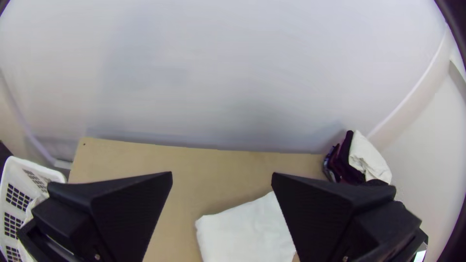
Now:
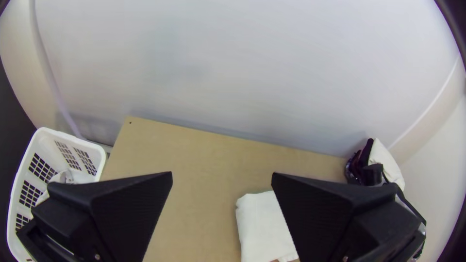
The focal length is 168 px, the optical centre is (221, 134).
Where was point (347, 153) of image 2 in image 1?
[322, 147]
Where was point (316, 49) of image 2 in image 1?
[274, 38]
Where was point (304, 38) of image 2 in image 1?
[257, 26]
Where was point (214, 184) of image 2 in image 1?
[171, 204]
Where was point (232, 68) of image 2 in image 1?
[175, 73]
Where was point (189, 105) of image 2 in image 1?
[138, 118]
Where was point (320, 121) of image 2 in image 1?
[289, 118]
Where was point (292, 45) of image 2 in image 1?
[243, 36]
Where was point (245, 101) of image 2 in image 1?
[197, 108]
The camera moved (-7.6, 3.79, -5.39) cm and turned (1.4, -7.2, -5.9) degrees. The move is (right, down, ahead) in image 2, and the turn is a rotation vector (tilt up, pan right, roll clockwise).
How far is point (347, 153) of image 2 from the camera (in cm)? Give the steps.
Same point in image 1: (322, 147)
Lens distortion: too large to triangulate
Depth ≈ 72.4 cm
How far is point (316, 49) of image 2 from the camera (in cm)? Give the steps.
Same point in image 1: (274, 38)
Lens distortion: too large to triangulate
Depth ≈ 34.5 cm
